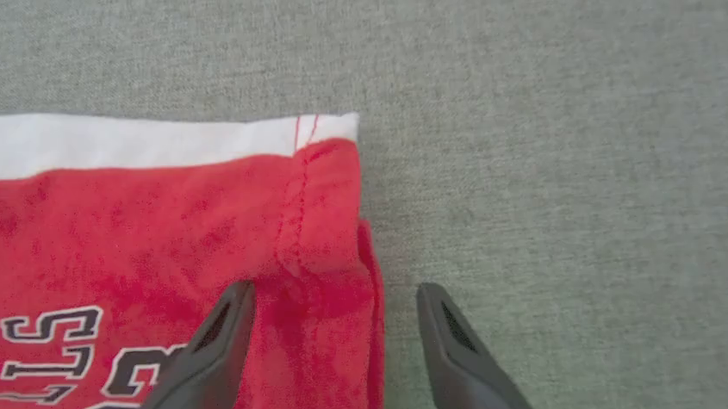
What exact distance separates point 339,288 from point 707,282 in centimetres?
10.0

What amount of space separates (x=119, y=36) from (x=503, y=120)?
5.35 inches

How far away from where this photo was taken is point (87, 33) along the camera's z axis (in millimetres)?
158

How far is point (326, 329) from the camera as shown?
0.107m

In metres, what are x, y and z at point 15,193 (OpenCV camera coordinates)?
(-0.111, -0.004, 0.129)

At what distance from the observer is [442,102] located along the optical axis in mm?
140

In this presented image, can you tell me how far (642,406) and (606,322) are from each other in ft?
0.076

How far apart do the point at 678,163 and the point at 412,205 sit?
0.254ft

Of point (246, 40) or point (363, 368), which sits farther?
point (246, 40)

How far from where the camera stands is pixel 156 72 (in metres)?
0.149

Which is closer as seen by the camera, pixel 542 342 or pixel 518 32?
pixel 542 342

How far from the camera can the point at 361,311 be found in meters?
0.105

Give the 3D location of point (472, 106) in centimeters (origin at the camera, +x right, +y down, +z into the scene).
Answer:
(3.3, -3.0, 13.9)

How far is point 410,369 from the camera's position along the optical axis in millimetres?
111

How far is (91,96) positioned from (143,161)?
0.113ft

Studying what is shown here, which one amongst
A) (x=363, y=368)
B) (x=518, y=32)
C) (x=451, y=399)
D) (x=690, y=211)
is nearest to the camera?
(x=451, y=399)

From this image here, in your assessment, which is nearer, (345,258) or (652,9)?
(345,258)

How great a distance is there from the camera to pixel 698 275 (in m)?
0.116

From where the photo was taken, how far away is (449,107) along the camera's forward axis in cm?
13.9

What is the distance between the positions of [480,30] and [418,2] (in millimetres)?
24

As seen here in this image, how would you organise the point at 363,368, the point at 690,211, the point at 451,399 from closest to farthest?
the point at 451,399 < the point at 363,368 < the point at 690,211

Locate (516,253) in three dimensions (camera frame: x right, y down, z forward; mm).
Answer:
(43, 14, 121)

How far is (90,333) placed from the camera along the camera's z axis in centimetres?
11.1
